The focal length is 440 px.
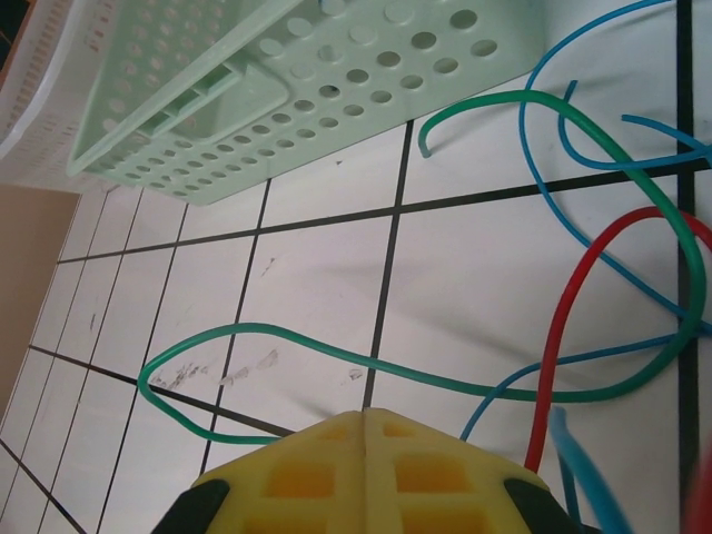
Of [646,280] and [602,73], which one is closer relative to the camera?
[646,280]

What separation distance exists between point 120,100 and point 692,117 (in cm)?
29.6

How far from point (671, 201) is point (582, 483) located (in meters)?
0.079

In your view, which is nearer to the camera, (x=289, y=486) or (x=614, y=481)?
(x=289, y=486)

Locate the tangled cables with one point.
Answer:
[579, 277]

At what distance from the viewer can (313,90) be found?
0.175m

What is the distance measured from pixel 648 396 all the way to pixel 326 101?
15.2 centimetres

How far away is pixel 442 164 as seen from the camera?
178mm

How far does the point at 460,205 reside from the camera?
0.167m

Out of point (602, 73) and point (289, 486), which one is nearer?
point (289, 486)

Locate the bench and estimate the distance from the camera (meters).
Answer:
[312,277], 0.210 meters

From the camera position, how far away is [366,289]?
18.5cm

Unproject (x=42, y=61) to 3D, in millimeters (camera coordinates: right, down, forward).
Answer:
(-335, -225, 466)

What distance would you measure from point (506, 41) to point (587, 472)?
13.5cm

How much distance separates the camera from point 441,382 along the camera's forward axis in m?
0.148

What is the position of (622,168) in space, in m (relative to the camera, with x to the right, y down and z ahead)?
(0.077, -0.030, 0.125)

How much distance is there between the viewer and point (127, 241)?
0.387 meters

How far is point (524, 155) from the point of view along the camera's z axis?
15.4 cm

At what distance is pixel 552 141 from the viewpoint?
0.149 m
